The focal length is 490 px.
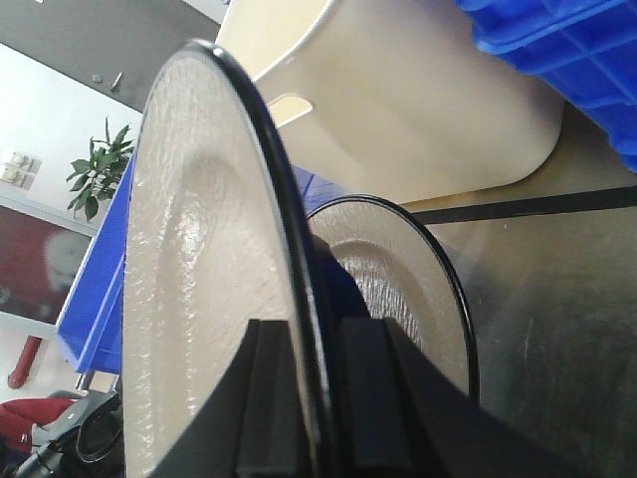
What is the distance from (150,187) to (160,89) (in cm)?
5.4

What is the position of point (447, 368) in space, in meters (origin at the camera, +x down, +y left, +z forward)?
(0.083, -0.075, 0.286)

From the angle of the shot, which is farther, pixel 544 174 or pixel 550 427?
pixel 544 174

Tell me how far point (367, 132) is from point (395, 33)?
105mm

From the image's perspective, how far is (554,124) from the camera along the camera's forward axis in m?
0.384

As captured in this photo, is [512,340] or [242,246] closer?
[242,246]

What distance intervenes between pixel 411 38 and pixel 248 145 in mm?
188

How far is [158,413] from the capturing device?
23.1cm

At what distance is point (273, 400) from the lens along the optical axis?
84mm

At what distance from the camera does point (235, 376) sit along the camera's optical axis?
0.299 feet

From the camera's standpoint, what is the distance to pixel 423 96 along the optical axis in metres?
0.339

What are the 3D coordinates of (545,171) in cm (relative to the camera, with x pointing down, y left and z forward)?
(-4.4, -18.6, 40.5)

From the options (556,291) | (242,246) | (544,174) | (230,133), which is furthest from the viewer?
(544,174)

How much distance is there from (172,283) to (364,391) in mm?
166

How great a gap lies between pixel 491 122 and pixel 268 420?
0.330m

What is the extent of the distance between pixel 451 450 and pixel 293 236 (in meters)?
0.049

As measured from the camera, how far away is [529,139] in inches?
14.86

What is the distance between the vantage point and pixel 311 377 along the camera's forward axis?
0.087 m

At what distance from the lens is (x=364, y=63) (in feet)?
1.039

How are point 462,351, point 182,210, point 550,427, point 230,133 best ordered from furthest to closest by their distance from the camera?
point 550,427 → point 462,351 → point 182,210 → point 230,133

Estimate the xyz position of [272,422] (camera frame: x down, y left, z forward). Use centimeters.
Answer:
(3.1, 0.7, 7.9)

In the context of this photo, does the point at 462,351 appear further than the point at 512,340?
No

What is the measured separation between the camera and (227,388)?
0.088 m
